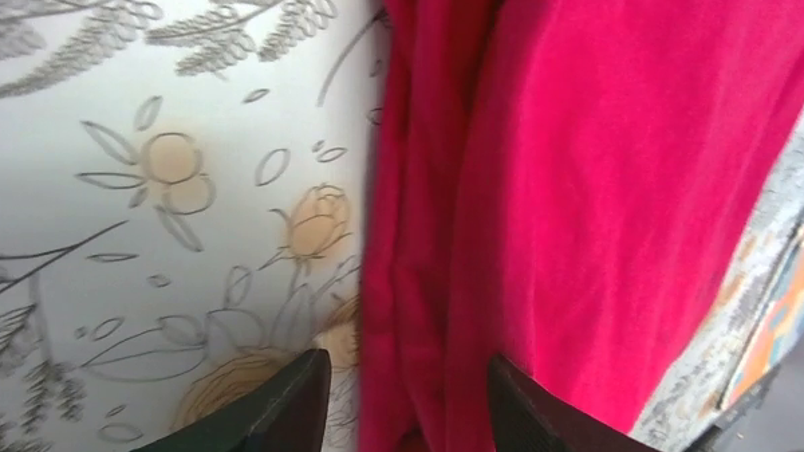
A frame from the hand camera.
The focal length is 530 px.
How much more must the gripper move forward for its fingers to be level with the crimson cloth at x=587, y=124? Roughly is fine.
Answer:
4 cm from the fingertips.
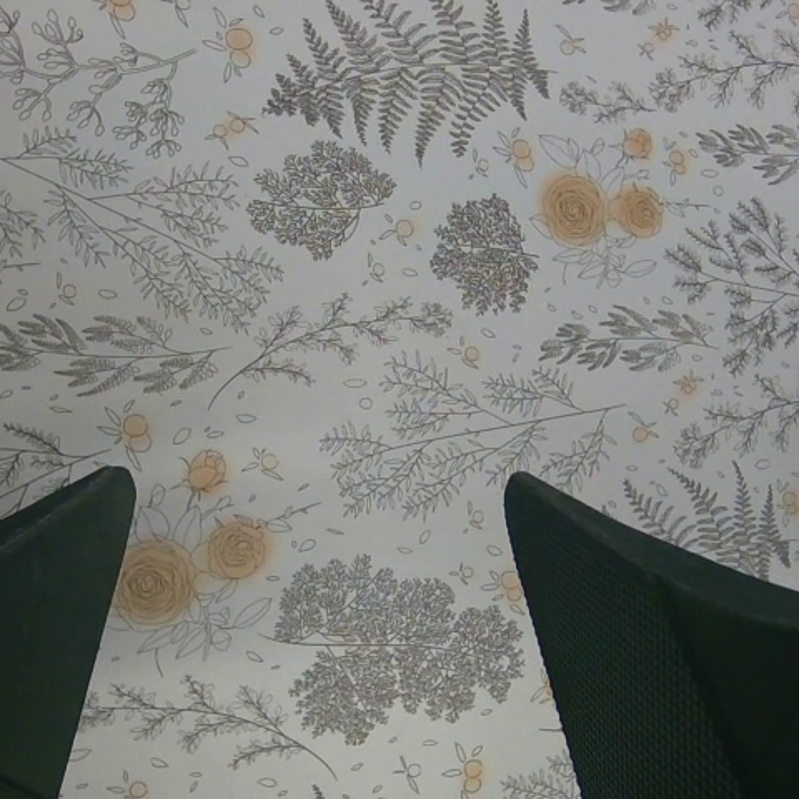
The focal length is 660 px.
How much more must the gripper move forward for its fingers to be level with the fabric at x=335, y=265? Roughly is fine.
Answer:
18 cm from the fingertips.
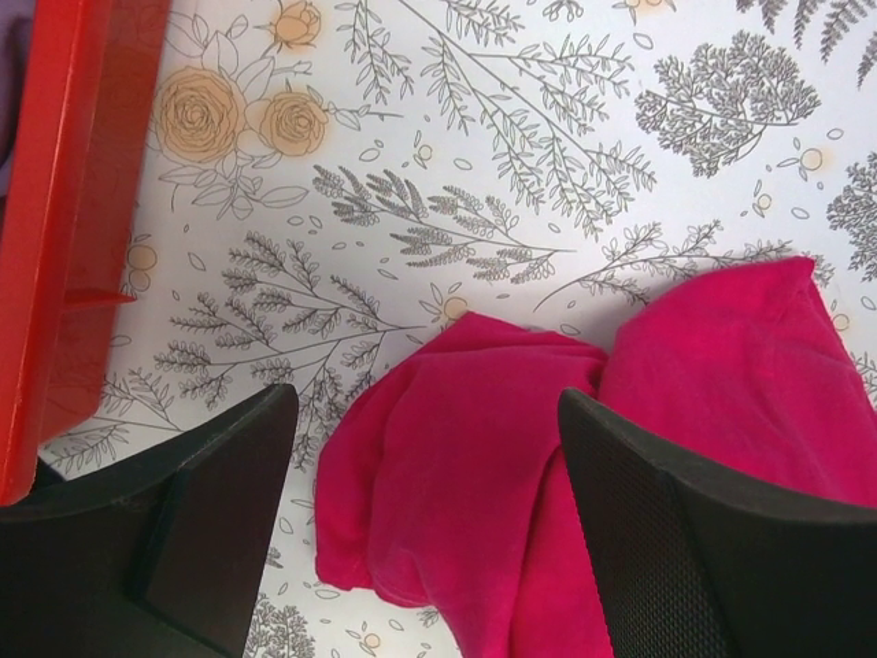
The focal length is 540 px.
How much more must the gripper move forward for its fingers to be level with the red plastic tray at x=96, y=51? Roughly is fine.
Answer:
8 cm from the fingertips.
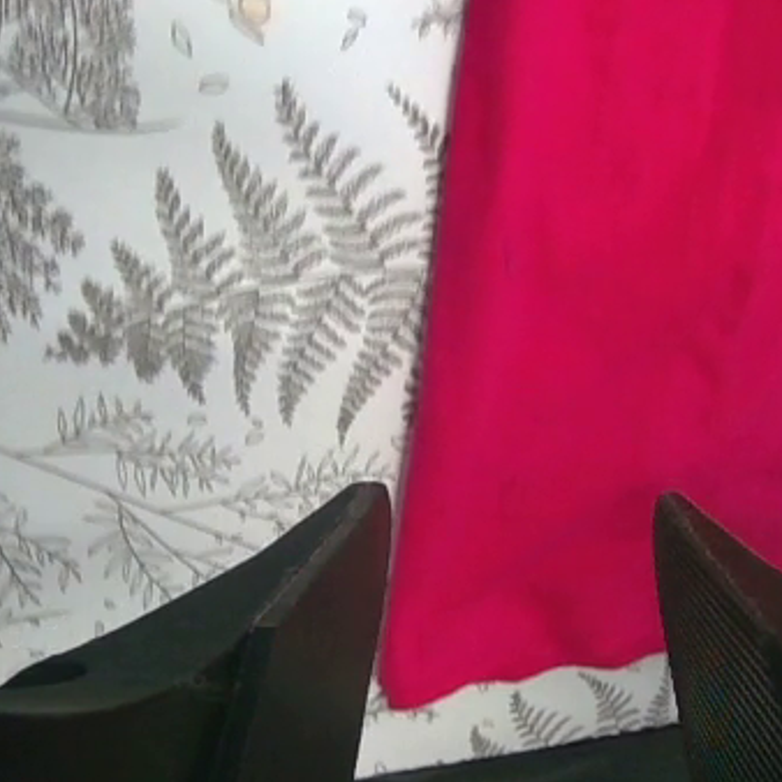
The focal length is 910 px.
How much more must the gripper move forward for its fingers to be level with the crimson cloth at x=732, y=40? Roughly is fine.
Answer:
18 cm from the fingertips.
